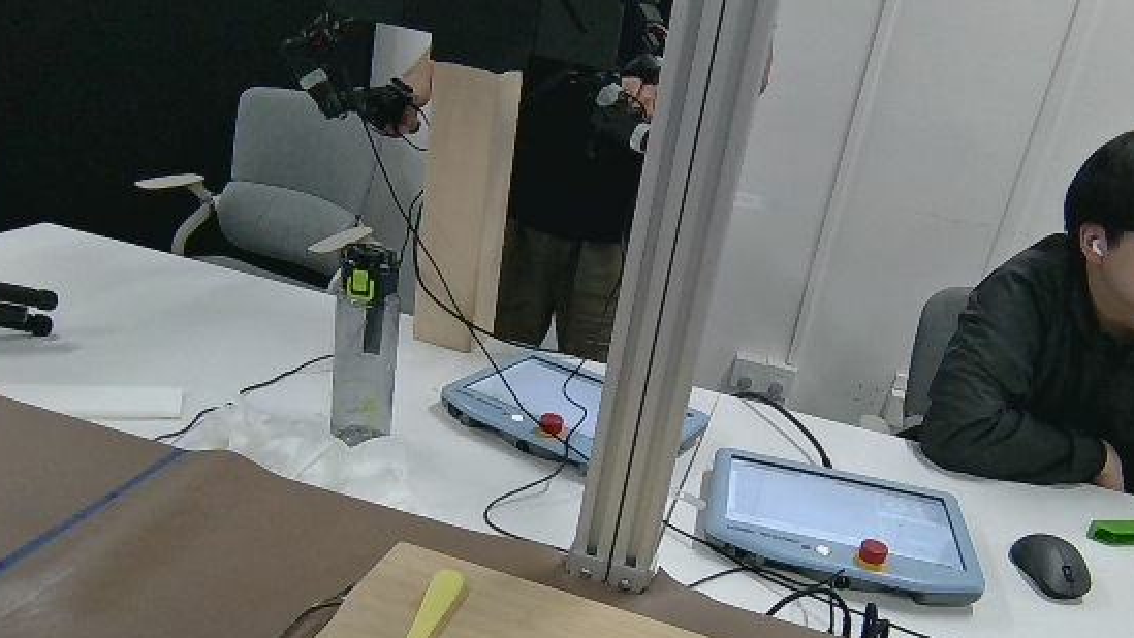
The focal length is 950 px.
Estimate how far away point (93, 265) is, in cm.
148.7
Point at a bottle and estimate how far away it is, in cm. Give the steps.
Position in the image: (368, 269)
Opposite edges: (335, 342), (395, 344)
Apparent size = sqrt((395 - 335)**2 + (344 - 342)**2) = 60 px
True size ~ 6.5 cm
Depth = focal length * true size / apparent size = 950 * 6.5 / 60 = 102.9 cm
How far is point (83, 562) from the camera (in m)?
0.686
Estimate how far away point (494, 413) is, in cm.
118.8
